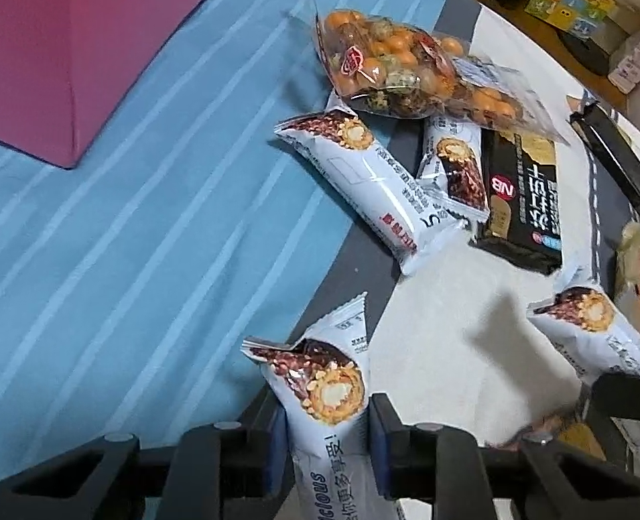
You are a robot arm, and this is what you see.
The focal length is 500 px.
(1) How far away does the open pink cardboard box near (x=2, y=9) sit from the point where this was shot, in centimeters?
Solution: 13.1 cm
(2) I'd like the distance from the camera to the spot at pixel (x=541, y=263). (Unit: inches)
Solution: 10.6 in
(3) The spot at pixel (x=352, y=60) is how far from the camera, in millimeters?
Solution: 254 mm
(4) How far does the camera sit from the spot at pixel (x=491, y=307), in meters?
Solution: 0.253 m
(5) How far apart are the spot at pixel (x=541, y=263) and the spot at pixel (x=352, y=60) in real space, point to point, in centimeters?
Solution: 15.4 cm
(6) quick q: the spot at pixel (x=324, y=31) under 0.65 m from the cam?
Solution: yes
